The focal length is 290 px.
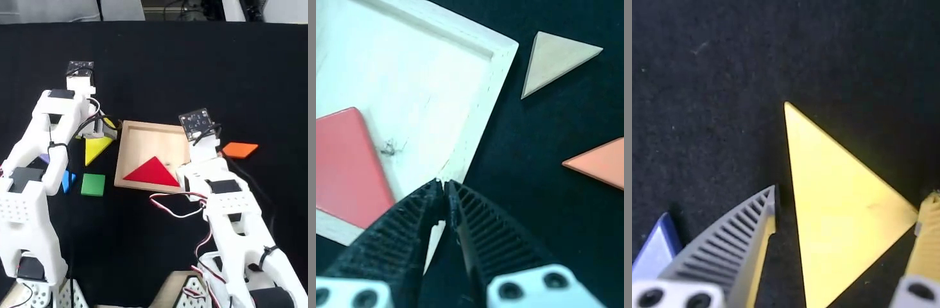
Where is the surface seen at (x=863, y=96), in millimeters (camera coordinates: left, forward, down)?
(-28, 103, -21)

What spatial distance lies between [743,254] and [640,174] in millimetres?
56

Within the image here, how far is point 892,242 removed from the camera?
0.378 feet

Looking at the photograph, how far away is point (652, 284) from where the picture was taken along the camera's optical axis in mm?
73

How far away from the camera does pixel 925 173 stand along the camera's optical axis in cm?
11.2

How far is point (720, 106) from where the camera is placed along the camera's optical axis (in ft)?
0.348

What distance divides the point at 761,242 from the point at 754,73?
5.8 centimetres

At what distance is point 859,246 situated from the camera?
117mm

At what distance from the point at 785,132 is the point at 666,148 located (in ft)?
0.149

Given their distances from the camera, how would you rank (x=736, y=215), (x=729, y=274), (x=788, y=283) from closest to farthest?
1. (x=729, y=274)
2. (x=736, y=215)
3. (x=788, y=283)

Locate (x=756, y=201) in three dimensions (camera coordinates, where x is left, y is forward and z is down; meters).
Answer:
(0.011, 0.108, 0.018)

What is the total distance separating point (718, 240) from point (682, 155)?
0.125 feet

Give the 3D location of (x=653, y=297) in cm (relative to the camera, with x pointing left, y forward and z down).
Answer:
(3.2, 7.2, 3.5)

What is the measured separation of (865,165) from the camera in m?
0.111

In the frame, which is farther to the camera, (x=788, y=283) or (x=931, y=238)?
(x=788, y=283)

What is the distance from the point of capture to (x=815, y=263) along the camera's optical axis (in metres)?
0.122

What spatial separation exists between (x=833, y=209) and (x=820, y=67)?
54mm

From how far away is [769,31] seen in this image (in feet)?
0.321

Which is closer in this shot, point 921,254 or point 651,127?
point 921,254

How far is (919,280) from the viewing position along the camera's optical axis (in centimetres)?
7.2

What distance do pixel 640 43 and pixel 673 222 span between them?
69 millimetres

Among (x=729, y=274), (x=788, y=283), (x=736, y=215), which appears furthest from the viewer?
(x=788, y=283)
